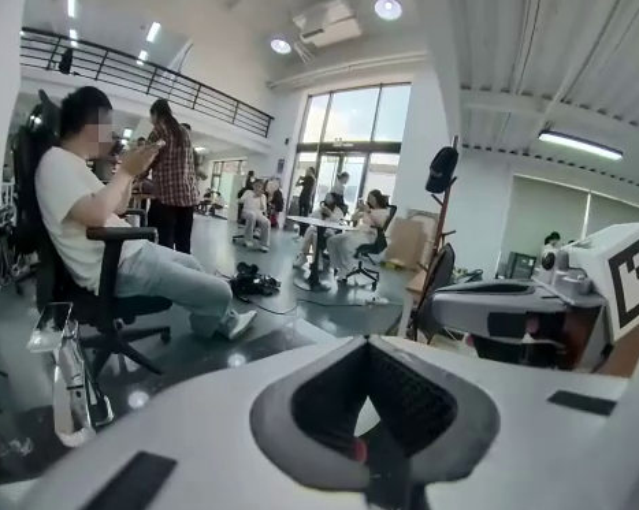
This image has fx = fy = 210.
[request] Which is nearest the camera out of the spot at pixel (532, 212) and the spot at pixel (416, 283)?
[reply] the spot at pixel (416, 283)
[request] From the camera, how far is the spot at pixel (219, 346)?
[reply] 4.0 ft
[request] Depth to the spot at pixel (363, 282), please.
[reply] 9.1 ft
[request] Depth to the spot at pixel (461, 308), please.
[reply] 0.4 ft
[request] Camera-to-spot at pixel (550, 201) range?
[reply] 7.7 ft
[request] What's the distance from my viewpoint to the spot at pixel (227, 257)?
[reply] 9.4 ft
